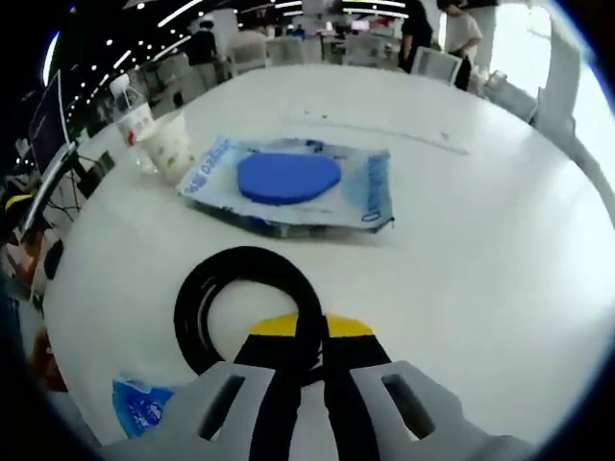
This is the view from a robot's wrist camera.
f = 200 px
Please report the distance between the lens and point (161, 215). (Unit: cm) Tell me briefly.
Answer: 18.7 cm or so.
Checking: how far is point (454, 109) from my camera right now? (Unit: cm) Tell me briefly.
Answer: Estimated at 33.4 cm.
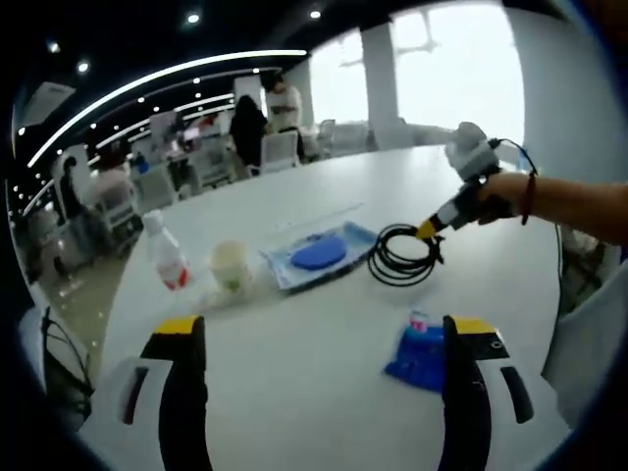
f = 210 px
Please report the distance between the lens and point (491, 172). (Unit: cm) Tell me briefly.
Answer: 19.4 cm or so.
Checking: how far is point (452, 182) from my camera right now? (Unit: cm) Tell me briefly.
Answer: Estimated at 70.9 cm.
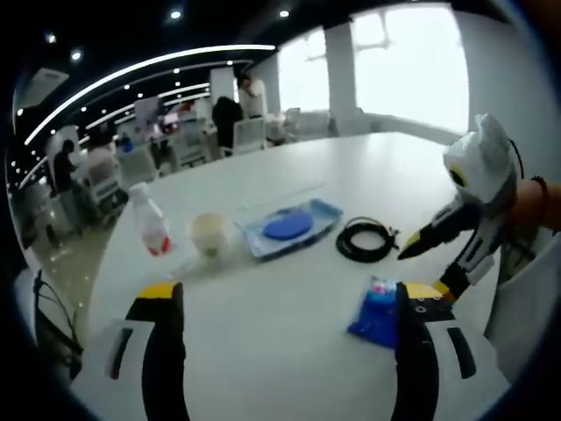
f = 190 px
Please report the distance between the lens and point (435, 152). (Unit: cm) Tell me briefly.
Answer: 98.0 cm or so.
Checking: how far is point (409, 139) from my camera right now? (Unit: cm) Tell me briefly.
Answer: Estimated at 137.4 cm.
